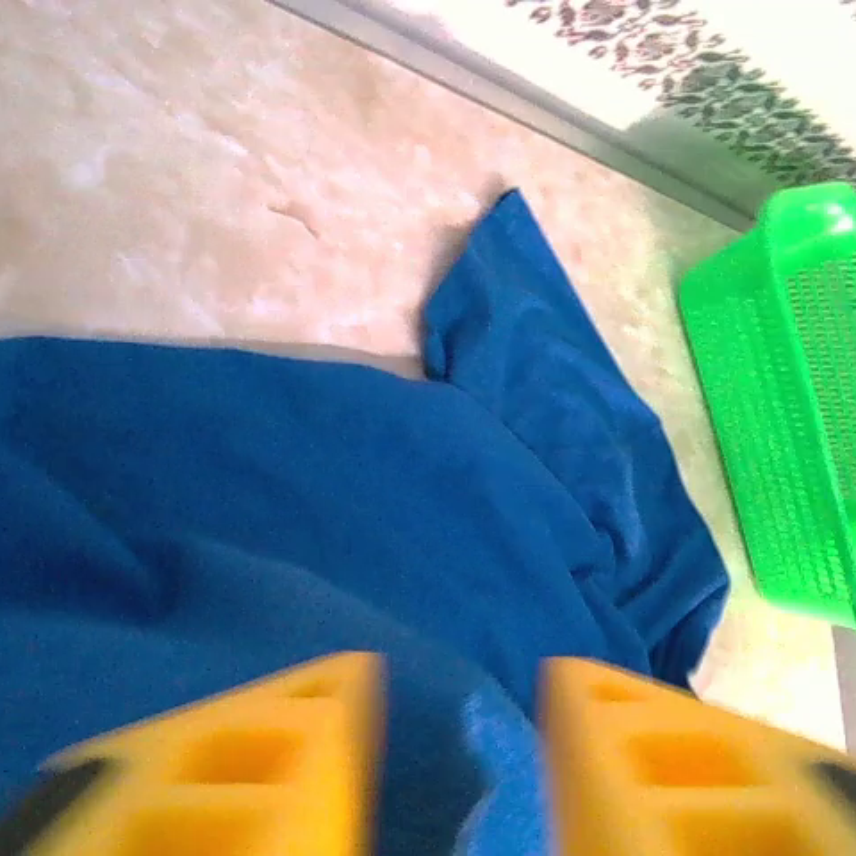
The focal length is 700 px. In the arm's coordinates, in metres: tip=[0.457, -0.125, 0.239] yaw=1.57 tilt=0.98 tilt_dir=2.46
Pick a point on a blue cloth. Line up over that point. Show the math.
Blue cloth: pixel (143, 526)
Where the gripper would land: (47, 633)
Error right in the picture: about 0.028 m
Error up in the picture: about 0.039 m
Picture right, in the arm's axes = (cos(yaw), sin(yaw)) = (cos(1.57), sin(1.57)) = (0.001, 1.000)
Picture up, in the arm's axes = (-sin(yaw), cos(yaw)) = (-1.000, 0.001)
Move = error right * picture right + error up * picture up = 0.028 * (0.001, 1.000) + 0.039 * (-1.000, 0.001) = (-0.039, 0.028) m
New position = tip + move = (0.457, -0.125) + (-0.039, 0.028) = (0.418, -0.097) m
Length of the move = sqrt((-0.039)^2 + 0.028^2) = 0.048 m
Lined up to begin with (within 0.02 m)? 0.048 >= 0.02, so no
